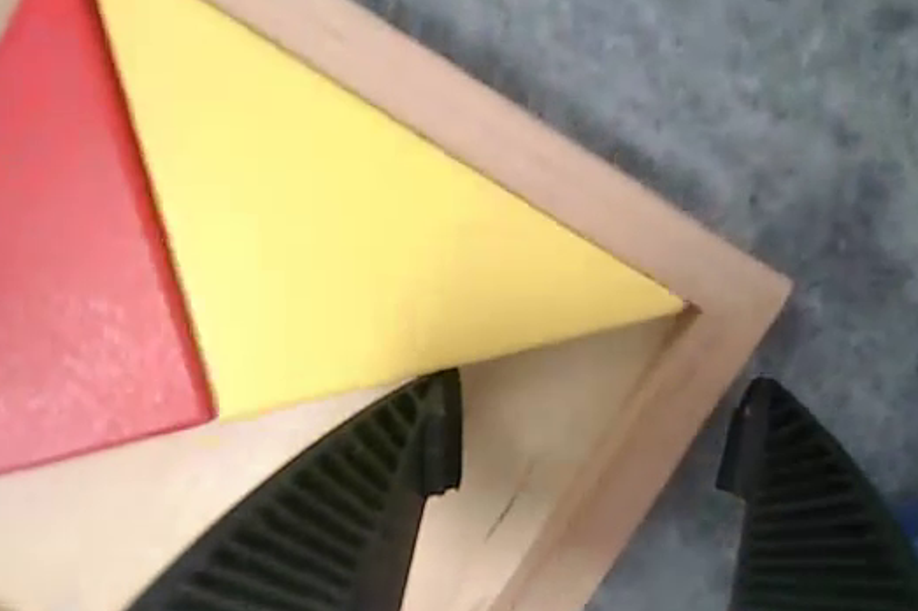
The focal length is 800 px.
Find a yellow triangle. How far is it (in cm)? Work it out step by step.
Location: (346, 258)
Edge pixels: (214, 390), (385, 115)
Size in pixels = √((385 - 214)² + (390 - 115)²) = 324 px
Real size ≈ 4.8 cm
Distance from the camera = focal length · real size / size in pixels = 800 · 4.8 / 324 = 11.9 cm
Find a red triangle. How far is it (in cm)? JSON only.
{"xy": [65, 341], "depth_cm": 11.6}
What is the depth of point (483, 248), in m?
0.115
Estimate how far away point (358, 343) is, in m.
0.117
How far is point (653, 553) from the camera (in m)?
0.133
